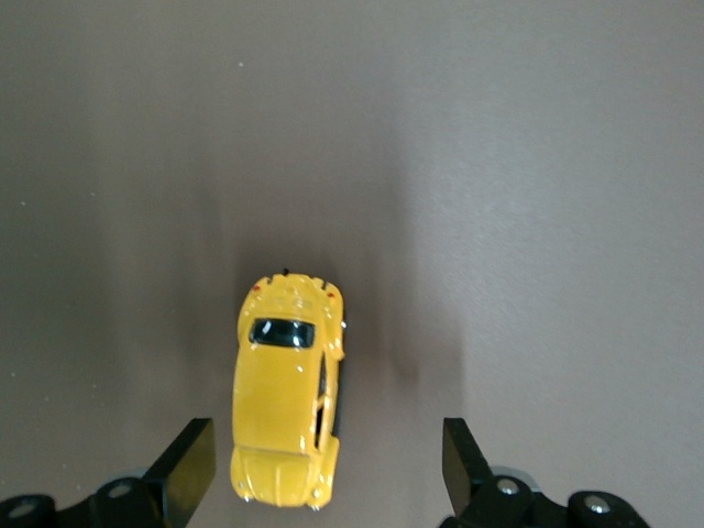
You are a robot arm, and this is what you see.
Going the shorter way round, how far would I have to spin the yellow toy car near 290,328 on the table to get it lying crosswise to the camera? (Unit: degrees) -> 87 deg
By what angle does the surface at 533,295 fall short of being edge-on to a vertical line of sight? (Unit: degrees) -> 90 deg
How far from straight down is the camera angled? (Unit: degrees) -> 8 deg
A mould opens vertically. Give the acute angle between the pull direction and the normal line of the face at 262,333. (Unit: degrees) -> 26 deg
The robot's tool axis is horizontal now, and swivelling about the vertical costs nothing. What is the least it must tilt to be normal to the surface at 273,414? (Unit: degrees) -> 88 deg
